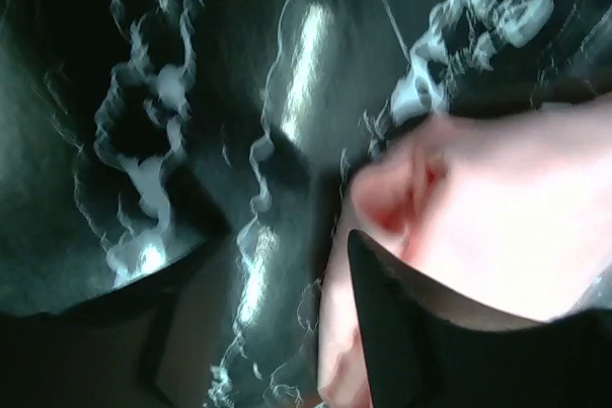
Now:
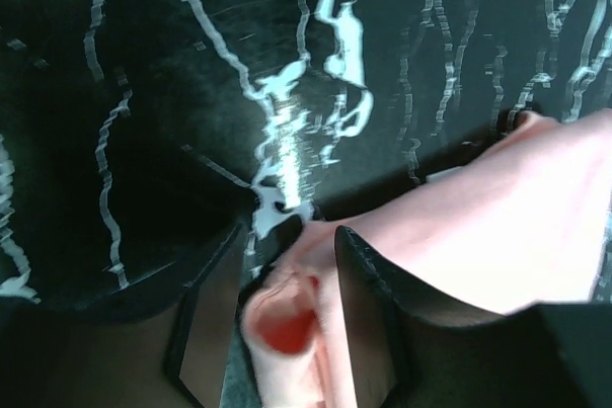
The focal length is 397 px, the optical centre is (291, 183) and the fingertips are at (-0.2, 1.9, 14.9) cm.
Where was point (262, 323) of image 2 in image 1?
[368, 202]
